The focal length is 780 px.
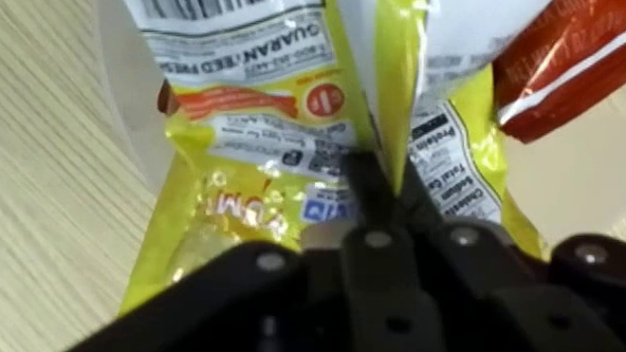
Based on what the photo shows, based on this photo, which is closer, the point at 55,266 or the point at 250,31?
the point at 250,31

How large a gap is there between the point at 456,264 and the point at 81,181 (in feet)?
0.726

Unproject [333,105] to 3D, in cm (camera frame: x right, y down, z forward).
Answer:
(0.4, -1.5, 16.3)

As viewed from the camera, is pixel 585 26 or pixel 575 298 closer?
pixel 575 298

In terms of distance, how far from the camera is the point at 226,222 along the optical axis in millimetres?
176

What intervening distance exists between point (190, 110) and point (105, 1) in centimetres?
14.0

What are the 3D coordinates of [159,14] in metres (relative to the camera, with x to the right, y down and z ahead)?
(-0.031, -0.033, 0.155)

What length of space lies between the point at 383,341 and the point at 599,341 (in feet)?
0.085

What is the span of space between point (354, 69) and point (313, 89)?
0.038ft

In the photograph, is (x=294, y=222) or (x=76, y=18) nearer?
(x=294, y=222)

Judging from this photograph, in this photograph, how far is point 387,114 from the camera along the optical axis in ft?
0.500

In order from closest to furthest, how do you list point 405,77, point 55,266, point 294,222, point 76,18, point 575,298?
1. point 575,298
2. point 405,77
3. point 294,222
4. point 76,18
5. point 55,266

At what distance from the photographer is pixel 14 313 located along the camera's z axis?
32.5cm

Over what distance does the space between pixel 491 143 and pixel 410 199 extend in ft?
0.127

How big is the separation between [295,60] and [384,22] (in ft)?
0.075

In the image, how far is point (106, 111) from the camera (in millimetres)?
305

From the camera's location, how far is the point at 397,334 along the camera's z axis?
0.099 meters

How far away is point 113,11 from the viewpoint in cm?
29.1

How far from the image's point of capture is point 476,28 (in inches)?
5.89

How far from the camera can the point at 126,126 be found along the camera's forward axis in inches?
12.14

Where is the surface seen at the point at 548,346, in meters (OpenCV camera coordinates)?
(0.028, 0.020, 0.098)

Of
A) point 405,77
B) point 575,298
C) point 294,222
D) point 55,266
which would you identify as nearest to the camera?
point 575,298

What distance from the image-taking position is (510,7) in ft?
0.492
